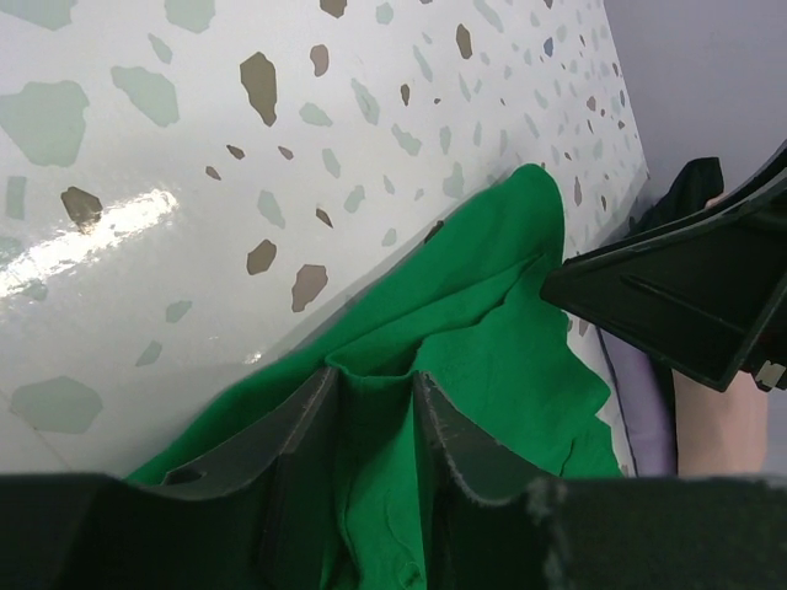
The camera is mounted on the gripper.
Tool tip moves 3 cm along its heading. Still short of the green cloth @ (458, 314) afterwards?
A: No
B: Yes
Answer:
B
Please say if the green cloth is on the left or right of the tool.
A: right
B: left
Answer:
A
